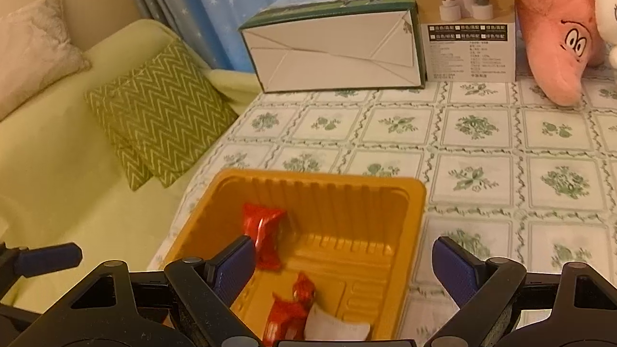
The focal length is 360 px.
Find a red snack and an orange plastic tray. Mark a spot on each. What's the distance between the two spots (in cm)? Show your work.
Red snack: pixel (261, 222), depth ≈ 33.2 cm
Orange plastic tray: pixel (349, 230), depth ≈ 33.4 cm
Difference in the image plane ≈ 8.4 cm
Depth difference = 33.4 − 33.2 = 0.2 cm
Total distance = √(difference in the image plane² + depth difference²) = √(8.4² + 0.2²) = 8.4 cm
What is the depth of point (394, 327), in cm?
20.6
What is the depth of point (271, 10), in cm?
55.2
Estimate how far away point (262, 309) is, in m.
0.303
